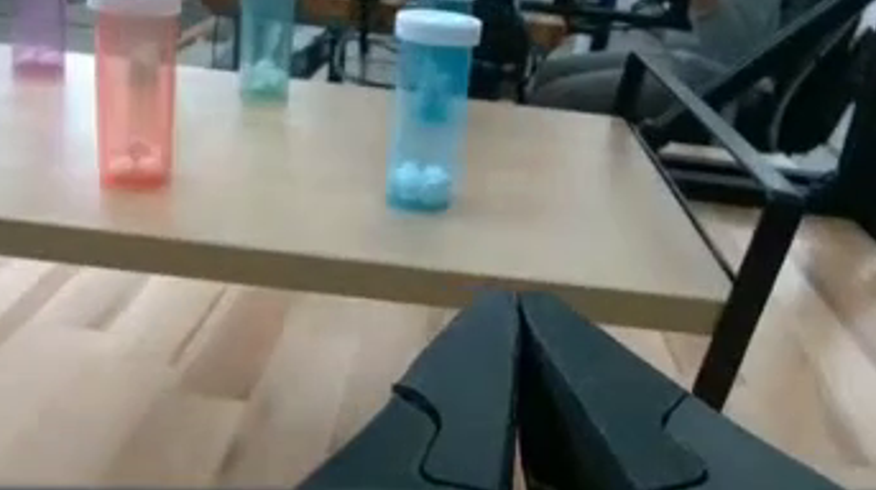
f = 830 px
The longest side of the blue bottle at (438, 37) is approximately 6.5 cm.
